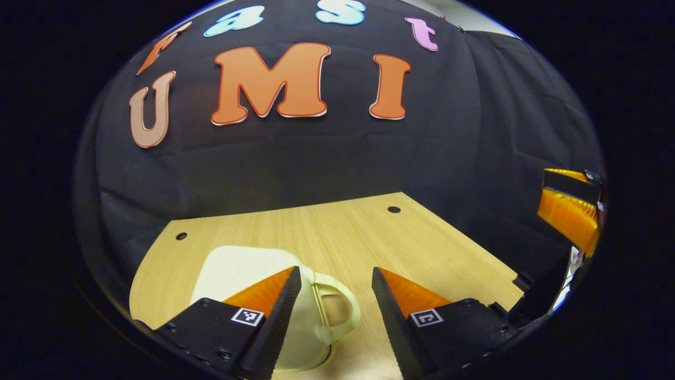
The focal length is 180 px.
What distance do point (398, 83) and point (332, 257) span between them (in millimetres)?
721

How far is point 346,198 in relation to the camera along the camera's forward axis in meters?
0.751

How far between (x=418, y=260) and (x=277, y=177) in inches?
21.51

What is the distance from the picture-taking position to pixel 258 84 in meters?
0.418

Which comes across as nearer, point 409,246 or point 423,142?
point 409,246

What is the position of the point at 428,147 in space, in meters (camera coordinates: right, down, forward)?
(0.367, -0.199, 0.633)

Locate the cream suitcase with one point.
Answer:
(243, 268)

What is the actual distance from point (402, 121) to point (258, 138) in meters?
0.531

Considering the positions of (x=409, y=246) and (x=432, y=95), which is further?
(x=432, y=95)

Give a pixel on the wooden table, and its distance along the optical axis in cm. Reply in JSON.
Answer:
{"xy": [427, 252], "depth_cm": 43.3}

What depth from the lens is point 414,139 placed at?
638 mm

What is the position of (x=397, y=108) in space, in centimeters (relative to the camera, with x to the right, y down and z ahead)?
(22.9, -35.8, 59.5)

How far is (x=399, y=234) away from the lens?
0.523 metres

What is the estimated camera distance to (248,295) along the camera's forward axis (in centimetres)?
8.5

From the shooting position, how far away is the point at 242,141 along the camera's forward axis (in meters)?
0.505

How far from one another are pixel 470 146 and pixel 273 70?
2.606 feet

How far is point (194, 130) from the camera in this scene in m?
0.416

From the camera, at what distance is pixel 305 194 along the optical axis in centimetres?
68.0

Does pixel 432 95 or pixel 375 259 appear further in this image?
pixel 432 95
